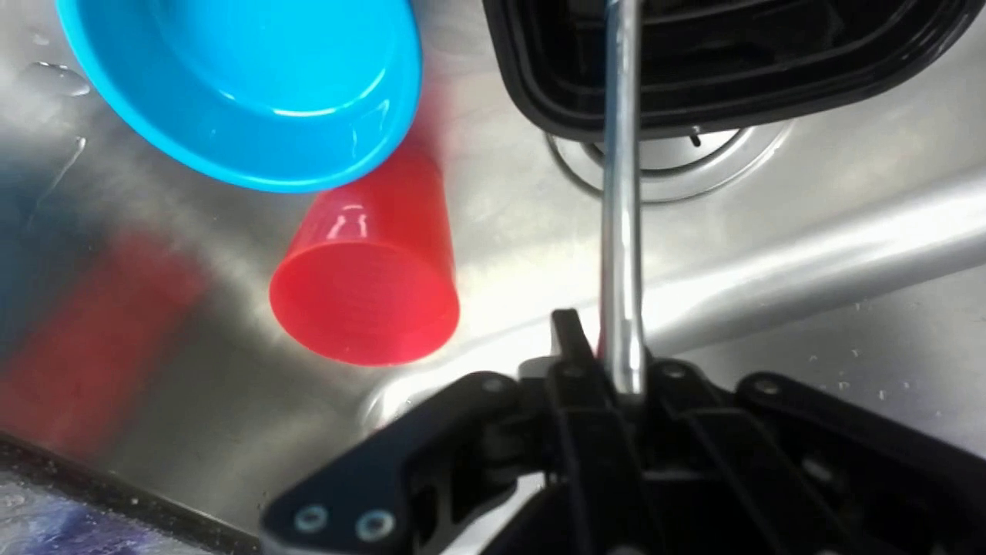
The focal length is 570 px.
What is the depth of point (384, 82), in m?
0.230
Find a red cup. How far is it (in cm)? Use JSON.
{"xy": [364, 299], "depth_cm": 24.1}
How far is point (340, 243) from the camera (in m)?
0.208
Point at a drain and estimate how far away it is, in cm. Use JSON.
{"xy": [689, 164], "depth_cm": 28.2}
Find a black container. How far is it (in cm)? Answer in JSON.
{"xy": [751, 62], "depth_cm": 20.6}
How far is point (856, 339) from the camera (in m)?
0.280
